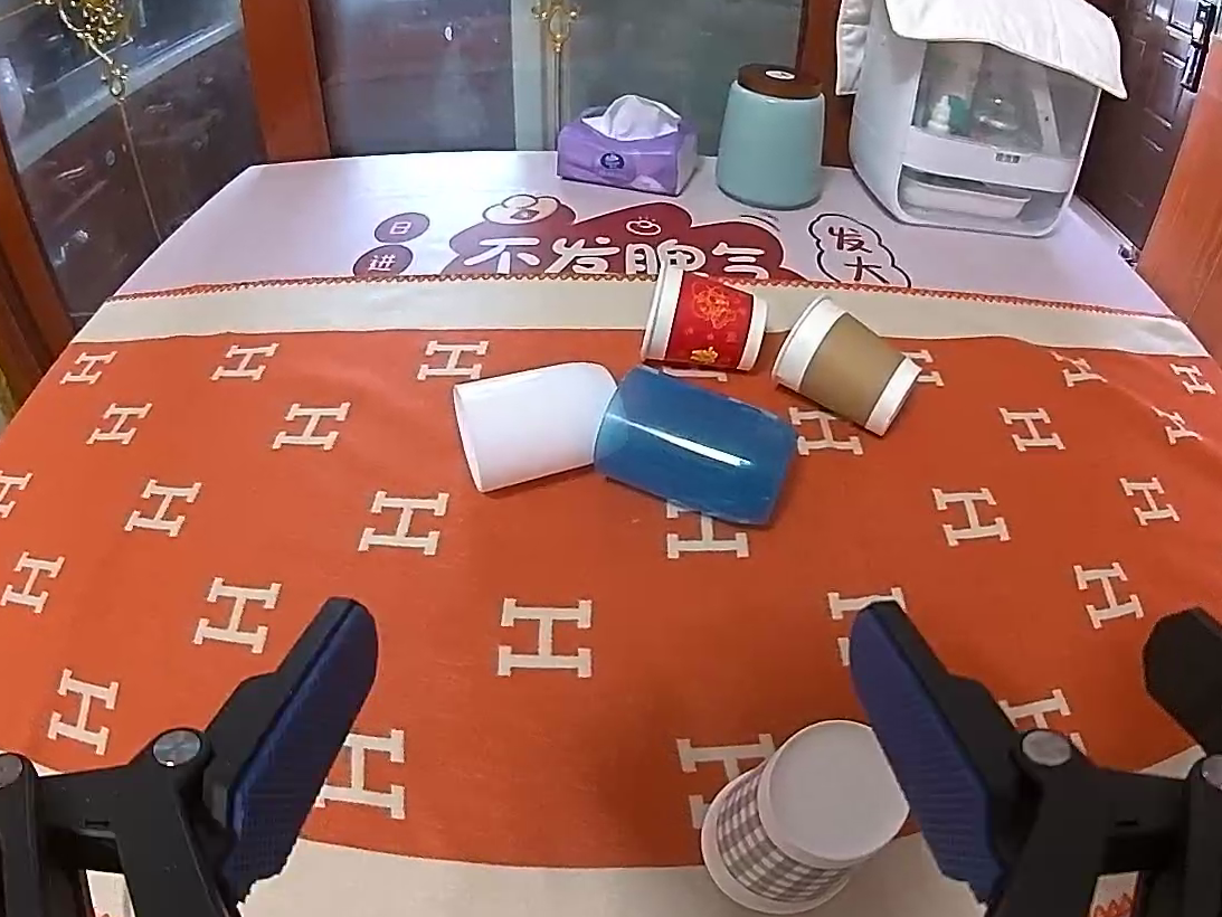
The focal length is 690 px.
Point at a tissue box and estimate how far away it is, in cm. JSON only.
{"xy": [655, 166], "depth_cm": 68.4}
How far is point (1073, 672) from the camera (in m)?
0.308
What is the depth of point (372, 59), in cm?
73.2
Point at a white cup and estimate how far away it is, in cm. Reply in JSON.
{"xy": [531, 423], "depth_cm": 37.7}
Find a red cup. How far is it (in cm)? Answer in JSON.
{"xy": [704, 322], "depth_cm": 45.2}
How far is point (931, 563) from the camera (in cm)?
36.8
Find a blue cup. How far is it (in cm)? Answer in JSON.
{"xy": [699, 448], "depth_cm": 36.7}
